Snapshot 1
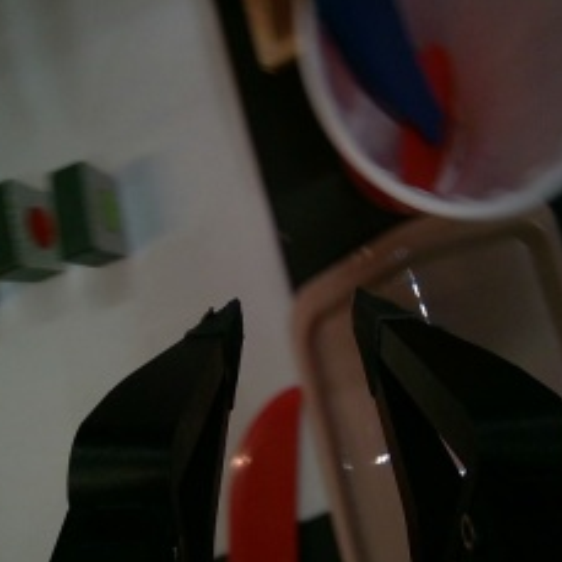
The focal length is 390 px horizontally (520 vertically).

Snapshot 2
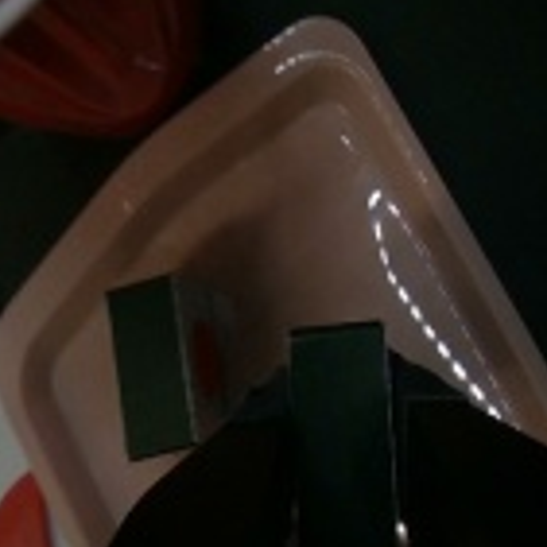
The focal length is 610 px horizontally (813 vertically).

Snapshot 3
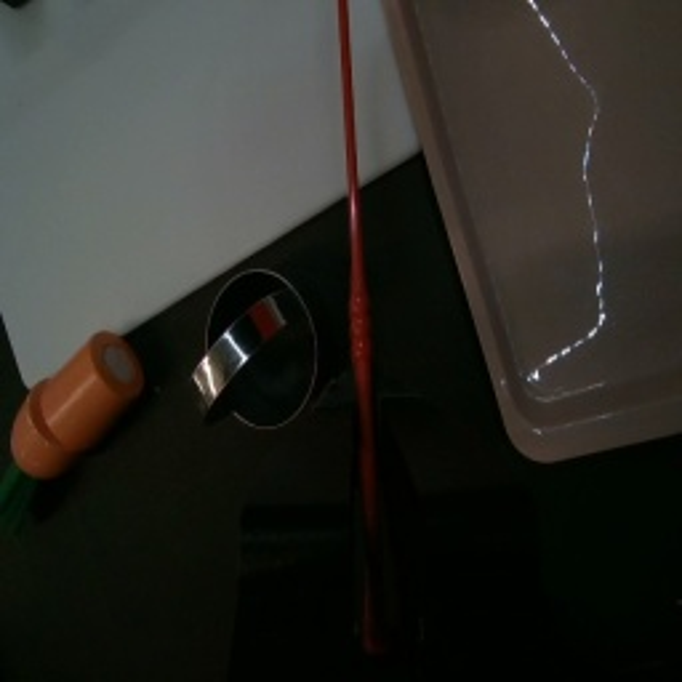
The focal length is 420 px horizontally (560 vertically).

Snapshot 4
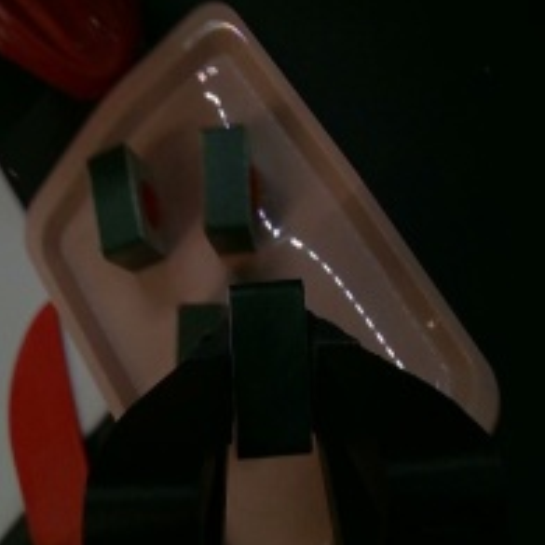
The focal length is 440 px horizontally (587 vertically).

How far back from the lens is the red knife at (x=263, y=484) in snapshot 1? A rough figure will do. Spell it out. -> twenty-one centimetres
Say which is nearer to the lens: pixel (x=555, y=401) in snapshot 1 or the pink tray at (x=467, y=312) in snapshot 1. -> pixel (x=555, y=401) in snapshot 1
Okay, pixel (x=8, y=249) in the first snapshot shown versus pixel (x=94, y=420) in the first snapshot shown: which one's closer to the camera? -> pixel (x=94, y=420) in the first snapshot shown
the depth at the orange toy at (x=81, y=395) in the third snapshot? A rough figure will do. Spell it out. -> twenty-one centimetres
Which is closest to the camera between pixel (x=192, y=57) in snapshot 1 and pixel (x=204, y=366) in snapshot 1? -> pixel (x=204, y=366) in snapshot 1
